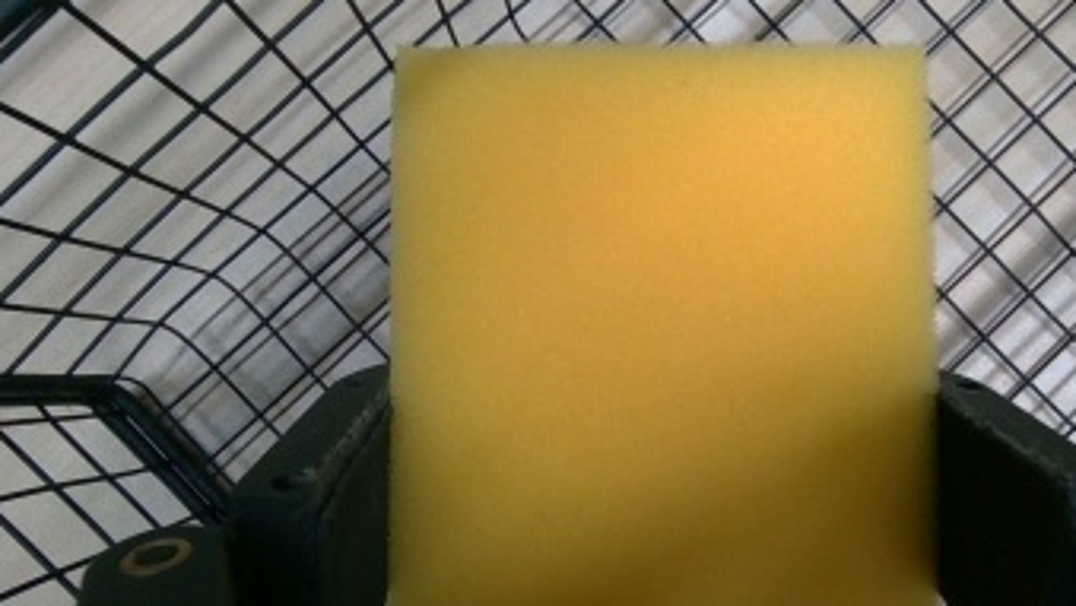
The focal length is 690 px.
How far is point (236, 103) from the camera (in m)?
0.140
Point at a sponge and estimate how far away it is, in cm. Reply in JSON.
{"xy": [664, 296], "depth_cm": 8.2}
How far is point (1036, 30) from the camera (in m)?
0.142
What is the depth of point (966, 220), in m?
0.142
